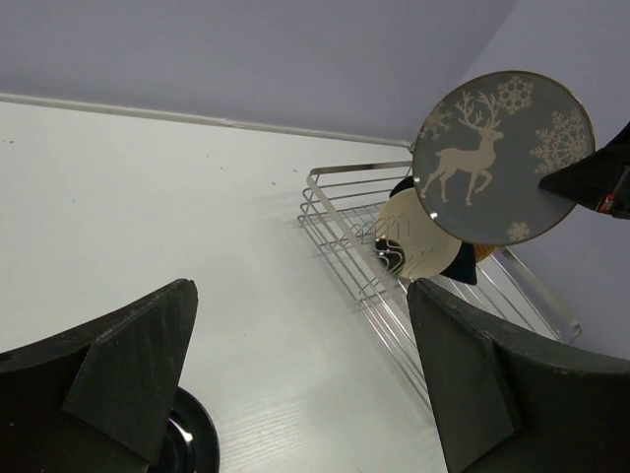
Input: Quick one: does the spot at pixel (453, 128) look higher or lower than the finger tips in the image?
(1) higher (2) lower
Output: (1)
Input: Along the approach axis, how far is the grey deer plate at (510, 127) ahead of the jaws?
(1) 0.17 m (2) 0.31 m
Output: (2)
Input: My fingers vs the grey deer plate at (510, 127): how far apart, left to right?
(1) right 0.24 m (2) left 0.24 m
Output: (1)
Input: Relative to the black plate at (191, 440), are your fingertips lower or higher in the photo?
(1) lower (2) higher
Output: (2)
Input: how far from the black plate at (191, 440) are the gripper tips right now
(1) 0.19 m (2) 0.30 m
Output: (2)
